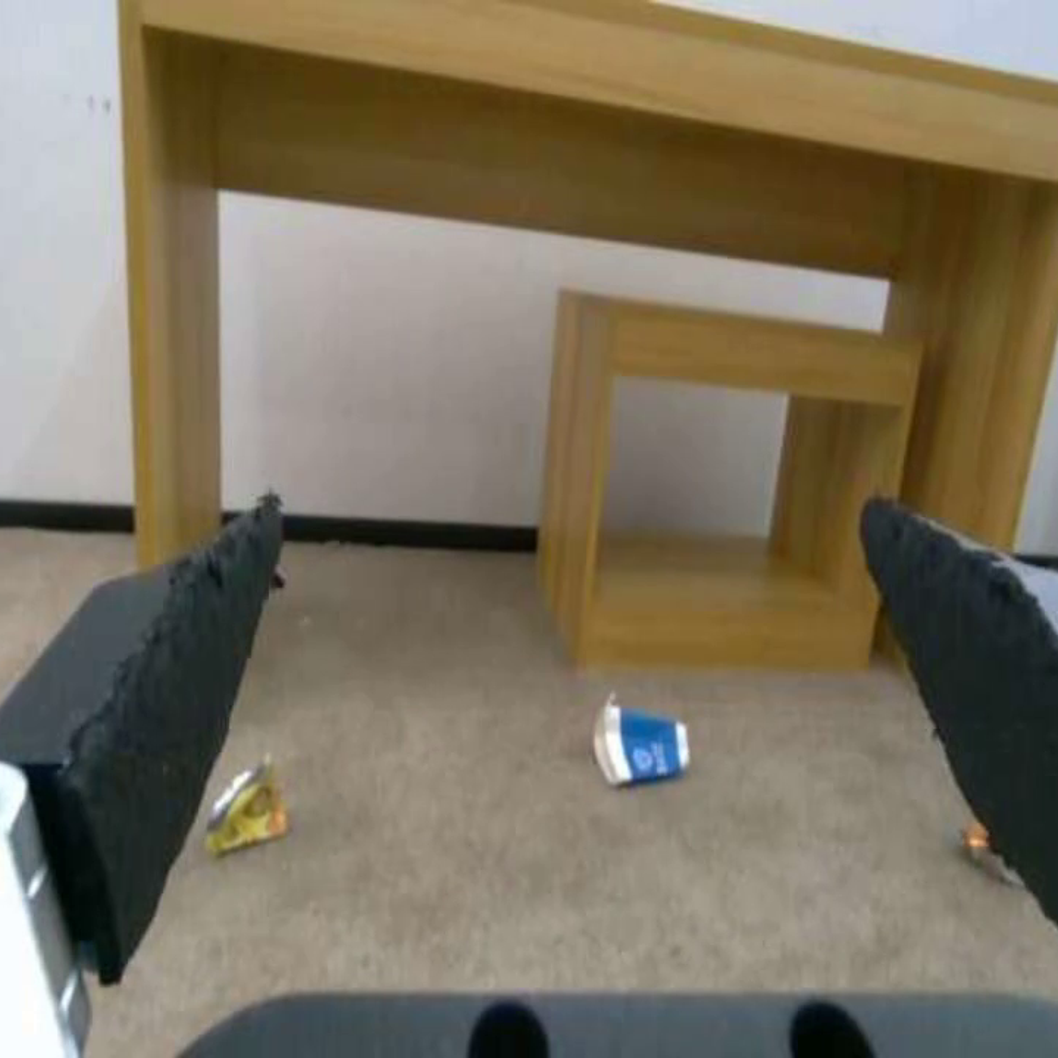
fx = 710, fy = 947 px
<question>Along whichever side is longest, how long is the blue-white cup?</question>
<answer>~135 millimeters.</answer>
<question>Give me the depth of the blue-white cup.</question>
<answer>~963 millimeters.</answer>
